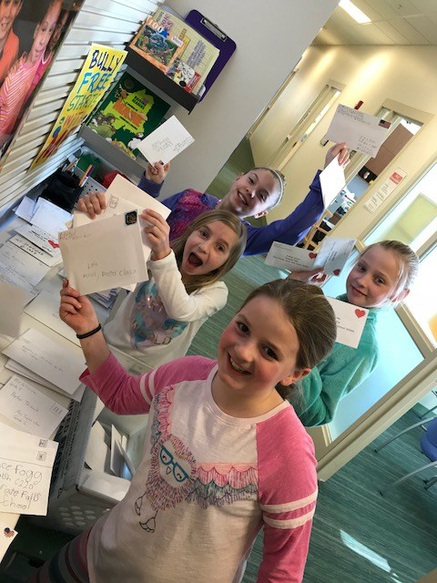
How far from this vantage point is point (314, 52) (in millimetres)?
12688

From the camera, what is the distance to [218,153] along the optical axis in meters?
3.38

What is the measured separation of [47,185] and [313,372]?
164cm

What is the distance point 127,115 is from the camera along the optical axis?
2.86 metres

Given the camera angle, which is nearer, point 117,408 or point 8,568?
point 117,408

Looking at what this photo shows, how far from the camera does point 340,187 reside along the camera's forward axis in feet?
7.46

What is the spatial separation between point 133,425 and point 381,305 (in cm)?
116

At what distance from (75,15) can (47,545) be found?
1.90m

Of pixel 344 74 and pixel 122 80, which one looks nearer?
pixel 122 80

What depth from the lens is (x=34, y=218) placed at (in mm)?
2230

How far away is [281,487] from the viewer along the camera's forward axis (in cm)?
98

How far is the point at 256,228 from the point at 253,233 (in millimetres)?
79

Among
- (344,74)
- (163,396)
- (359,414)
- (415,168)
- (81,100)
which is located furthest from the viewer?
(344,74)

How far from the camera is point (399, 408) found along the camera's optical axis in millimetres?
3170

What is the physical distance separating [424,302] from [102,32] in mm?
3625

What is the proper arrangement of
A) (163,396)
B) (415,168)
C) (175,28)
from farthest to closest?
(415,168) > (175,28) > (163,396)

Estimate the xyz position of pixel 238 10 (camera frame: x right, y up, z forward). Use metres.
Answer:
(0.13, 1.76, 2.98)

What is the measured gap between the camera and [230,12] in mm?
2979

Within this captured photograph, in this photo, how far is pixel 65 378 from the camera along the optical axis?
149 centimetres

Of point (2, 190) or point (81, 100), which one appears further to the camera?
point (81, 100)

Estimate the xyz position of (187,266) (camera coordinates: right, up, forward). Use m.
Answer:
(-0.12, 0.09, 1.80)

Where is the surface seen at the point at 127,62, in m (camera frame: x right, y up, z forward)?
(-0.50, 1.25, 2.61)

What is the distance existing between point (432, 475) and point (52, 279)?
4595 mm
